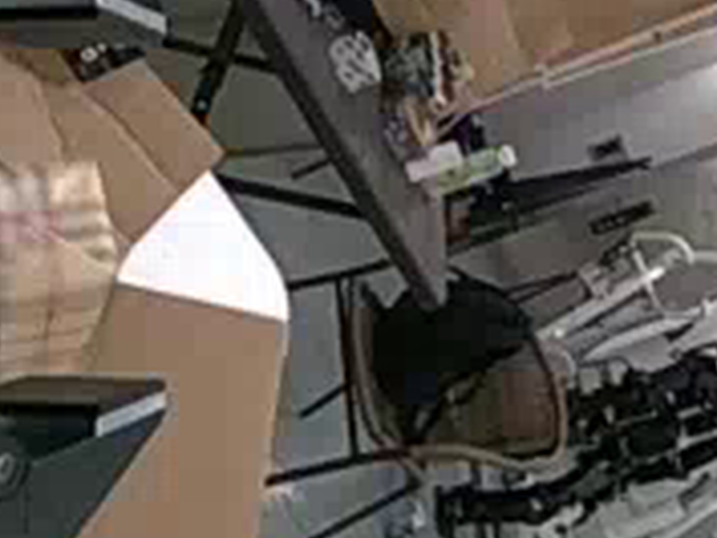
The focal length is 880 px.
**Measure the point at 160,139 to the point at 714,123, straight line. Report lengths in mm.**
5110

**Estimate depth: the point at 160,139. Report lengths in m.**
0.393

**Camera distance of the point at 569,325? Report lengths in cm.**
362.8

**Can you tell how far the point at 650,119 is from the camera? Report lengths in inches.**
202.2

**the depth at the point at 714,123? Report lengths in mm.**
4933

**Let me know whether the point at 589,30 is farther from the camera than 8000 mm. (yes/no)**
no

